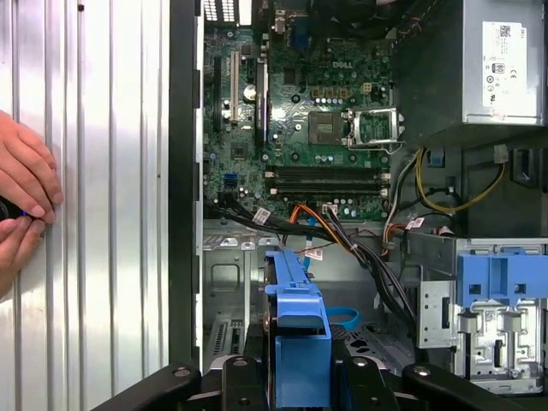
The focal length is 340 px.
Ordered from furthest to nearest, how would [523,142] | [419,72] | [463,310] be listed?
[419,72] > [523,142] > [463,310]

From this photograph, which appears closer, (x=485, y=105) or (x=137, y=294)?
(x=485, y=105)

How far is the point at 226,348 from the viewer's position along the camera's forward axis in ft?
1.15

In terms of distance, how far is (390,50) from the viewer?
0.44 meters

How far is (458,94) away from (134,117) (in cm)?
37.4

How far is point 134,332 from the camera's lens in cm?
44.1

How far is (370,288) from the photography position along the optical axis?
464 millimetres

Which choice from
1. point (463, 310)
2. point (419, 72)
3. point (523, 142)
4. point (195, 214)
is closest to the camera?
point (195, 214)

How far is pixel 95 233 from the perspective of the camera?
0.44 metres

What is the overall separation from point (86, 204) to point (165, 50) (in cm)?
22.6

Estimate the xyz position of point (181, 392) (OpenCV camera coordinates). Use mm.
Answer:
(-26, 53, 97)

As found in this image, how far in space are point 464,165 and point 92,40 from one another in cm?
52.1

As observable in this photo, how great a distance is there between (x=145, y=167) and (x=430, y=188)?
1.250ft

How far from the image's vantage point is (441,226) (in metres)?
0.40

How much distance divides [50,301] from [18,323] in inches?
1.89

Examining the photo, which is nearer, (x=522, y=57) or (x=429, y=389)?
(x=429, y=389)

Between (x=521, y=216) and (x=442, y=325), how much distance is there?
0.15 metres

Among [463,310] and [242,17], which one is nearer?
[463,310]

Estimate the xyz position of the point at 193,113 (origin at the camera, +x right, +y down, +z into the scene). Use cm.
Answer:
(-6.3, -7.7, 27.3)

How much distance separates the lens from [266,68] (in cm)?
36.4

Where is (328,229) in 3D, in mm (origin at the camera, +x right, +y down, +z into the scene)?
(64, 22, 387)

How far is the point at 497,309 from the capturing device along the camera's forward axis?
305 millimetres

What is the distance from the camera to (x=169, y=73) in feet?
0.88
